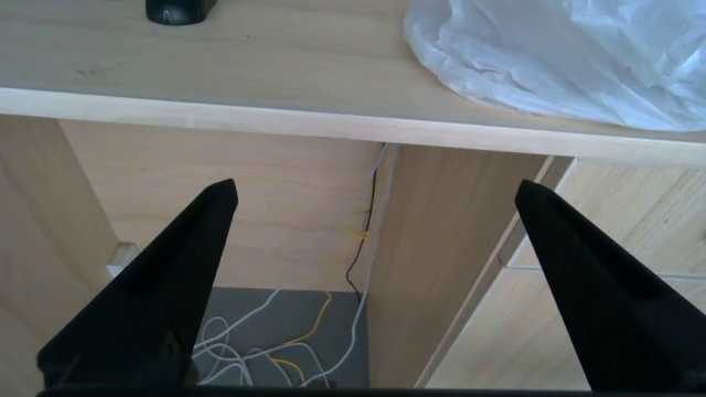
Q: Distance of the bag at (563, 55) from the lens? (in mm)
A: 235 mm
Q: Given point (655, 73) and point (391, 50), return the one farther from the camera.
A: Point (391, 50)
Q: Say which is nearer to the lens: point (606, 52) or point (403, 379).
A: Point (606, 52)
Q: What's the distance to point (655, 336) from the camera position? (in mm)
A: 70 mm
